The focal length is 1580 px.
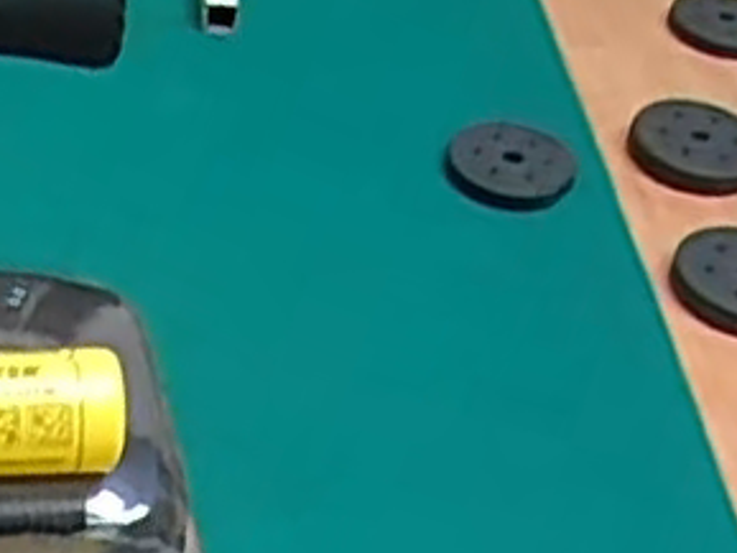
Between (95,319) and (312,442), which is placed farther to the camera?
(312,442)

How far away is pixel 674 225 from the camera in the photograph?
6.572ft

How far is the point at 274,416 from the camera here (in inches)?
81.84

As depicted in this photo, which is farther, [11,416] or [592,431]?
[592,431]

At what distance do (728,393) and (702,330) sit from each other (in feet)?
0.288

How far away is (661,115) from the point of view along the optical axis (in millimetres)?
2163

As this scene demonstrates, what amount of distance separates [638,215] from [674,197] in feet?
0.177

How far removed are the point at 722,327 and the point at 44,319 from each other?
1.112 meters

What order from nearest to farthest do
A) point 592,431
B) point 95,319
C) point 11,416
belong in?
point 11,416, point 95,319, point 592,431

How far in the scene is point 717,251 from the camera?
6.501 ft

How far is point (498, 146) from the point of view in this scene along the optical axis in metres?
2.099

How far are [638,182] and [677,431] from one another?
32.2 cm

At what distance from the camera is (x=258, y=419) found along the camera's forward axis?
2.089 m

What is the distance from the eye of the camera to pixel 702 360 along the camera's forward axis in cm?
190.9

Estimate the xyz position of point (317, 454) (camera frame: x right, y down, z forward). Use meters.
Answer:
(-0.066, 0.229, 2.031)

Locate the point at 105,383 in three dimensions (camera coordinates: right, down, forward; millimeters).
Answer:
(-138, 56, 824)

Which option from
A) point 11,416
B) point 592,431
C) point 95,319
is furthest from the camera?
point 592,431

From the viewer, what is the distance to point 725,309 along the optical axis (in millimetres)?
1922

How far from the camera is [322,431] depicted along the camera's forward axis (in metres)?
2.032

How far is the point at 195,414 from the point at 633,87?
764 millimetres

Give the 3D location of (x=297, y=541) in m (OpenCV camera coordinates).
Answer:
(-0.091, 0.340, 2.017)

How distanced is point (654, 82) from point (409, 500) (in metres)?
0.712

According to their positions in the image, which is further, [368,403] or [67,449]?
[368,403]
